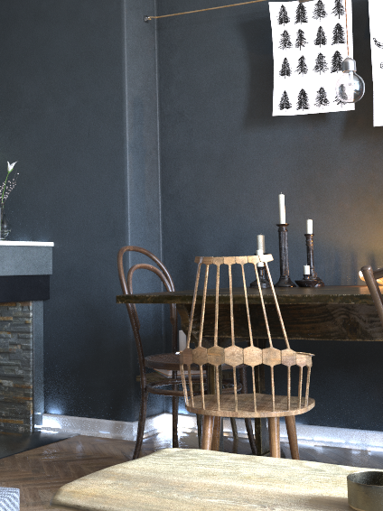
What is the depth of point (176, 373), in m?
3.814
